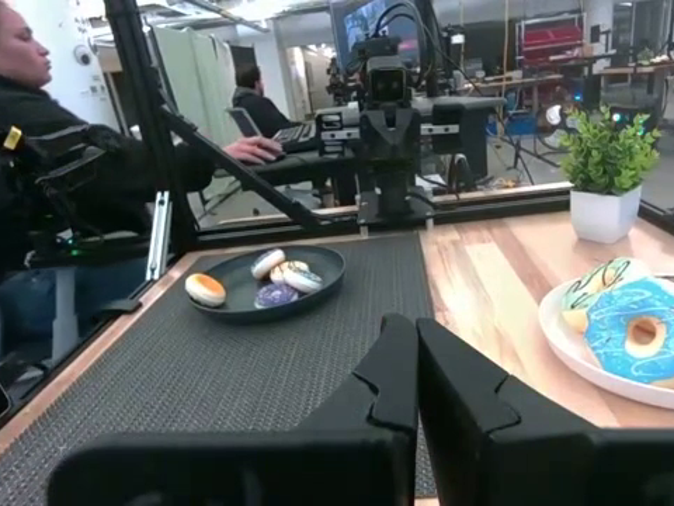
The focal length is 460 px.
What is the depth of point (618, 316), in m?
0.340
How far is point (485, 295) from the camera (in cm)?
50.1
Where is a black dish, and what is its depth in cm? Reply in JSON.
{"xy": [230, 273], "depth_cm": 61.5}
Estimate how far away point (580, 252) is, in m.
0.578
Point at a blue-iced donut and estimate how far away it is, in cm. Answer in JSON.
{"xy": [648, 304], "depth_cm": 32.7}
